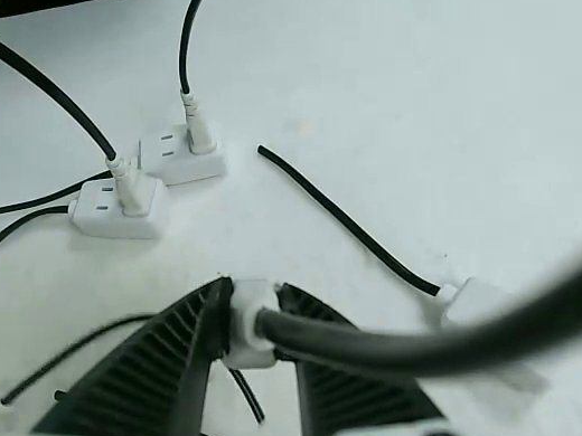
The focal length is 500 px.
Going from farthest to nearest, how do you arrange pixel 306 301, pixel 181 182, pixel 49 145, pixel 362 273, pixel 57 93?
1. pixel 49 145
2. pixel 181 182
3. pixel 362 273
4. pixel 57 93
5. pixel 306 301

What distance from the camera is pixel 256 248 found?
266 millimetres

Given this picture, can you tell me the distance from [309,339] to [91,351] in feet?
0.637

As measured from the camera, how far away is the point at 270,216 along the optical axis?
27.4cm

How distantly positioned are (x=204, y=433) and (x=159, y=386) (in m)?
0.149

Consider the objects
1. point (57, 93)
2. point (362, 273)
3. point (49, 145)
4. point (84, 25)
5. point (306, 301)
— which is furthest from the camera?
point (84, 25)

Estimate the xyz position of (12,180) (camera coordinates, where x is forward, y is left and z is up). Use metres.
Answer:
(0.310, 0.172, 0.023)

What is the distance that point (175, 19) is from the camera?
0.359 m

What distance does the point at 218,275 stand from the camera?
26.1cm

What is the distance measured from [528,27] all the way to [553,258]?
153mm

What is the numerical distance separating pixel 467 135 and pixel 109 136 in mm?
215

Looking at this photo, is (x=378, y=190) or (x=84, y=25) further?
(x=84, y=25)

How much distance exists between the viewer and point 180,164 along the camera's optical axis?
276 millimetres

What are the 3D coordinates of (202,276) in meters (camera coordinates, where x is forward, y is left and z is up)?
(0.262, 0.046, -0.031)

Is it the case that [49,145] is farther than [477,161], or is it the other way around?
[49,145]

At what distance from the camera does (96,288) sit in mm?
267

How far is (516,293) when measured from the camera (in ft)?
0.779

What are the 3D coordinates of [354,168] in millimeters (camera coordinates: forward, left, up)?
(281, -35, 28)

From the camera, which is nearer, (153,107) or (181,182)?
(181,182)

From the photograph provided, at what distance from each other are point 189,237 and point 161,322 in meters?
0.164

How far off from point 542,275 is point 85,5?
0.360 m

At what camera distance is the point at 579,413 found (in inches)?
8.31

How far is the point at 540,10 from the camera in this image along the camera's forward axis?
12.45 inches
